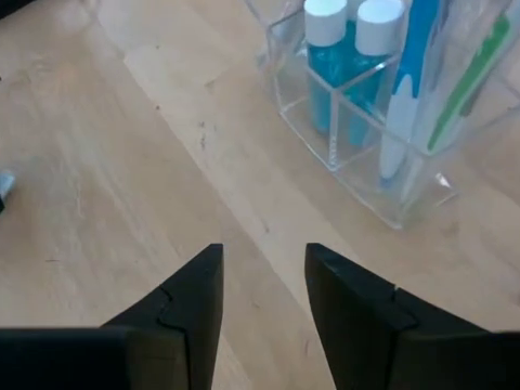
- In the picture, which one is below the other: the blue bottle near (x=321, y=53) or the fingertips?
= The fingertips.
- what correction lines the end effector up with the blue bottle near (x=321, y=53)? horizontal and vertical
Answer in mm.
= right 40, up 62
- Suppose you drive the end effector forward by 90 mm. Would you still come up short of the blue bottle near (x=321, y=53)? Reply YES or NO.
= YES.
